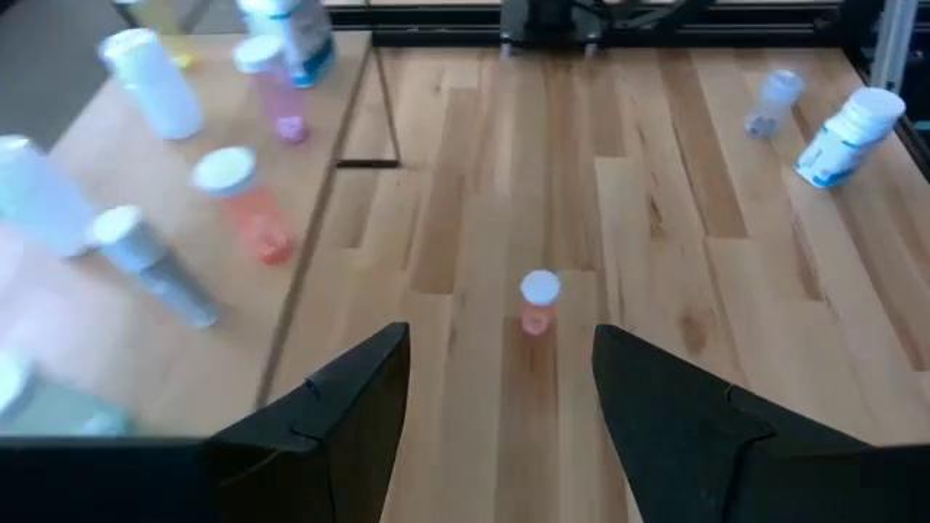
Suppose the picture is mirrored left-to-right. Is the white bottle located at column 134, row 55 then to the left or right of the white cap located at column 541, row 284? Right.
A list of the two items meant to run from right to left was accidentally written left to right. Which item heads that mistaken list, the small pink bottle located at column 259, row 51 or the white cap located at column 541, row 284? The small pink bottle.
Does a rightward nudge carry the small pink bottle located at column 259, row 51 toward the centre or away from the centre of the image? Toward the centre.
